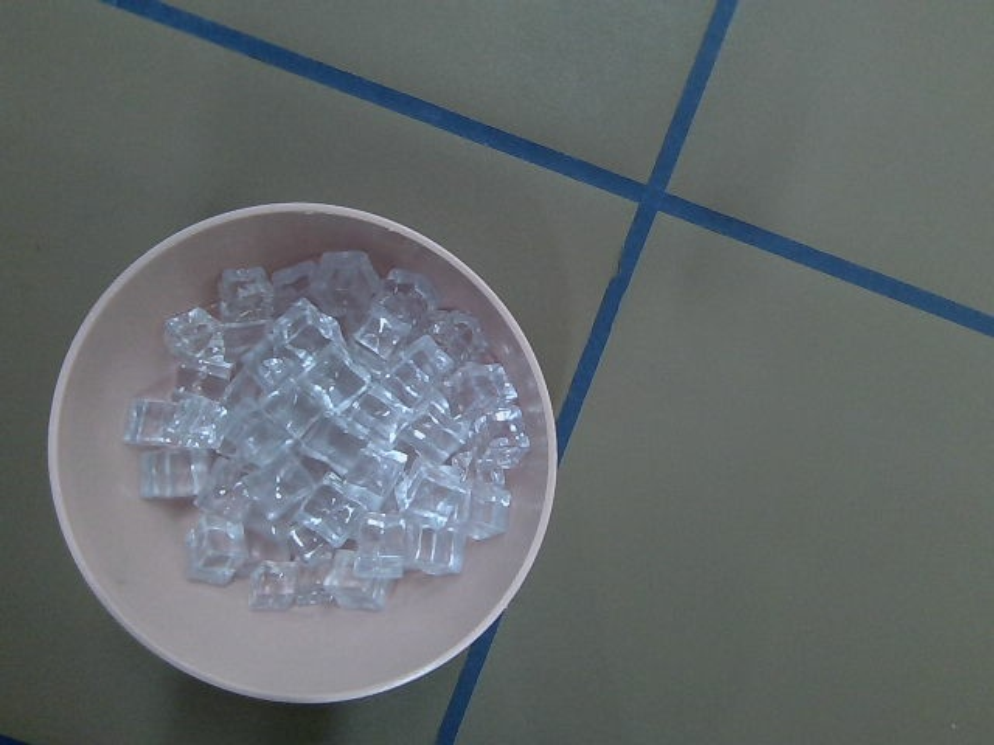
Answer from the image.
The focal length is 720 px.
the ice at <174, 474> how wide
Around 1.1 inches

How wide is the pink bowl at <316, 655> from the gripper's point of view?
Around 8.0 inches

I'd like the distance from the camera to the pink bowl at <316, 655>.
Around 12.7 inches

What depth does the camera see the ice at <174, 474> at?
Around 13.1 inches

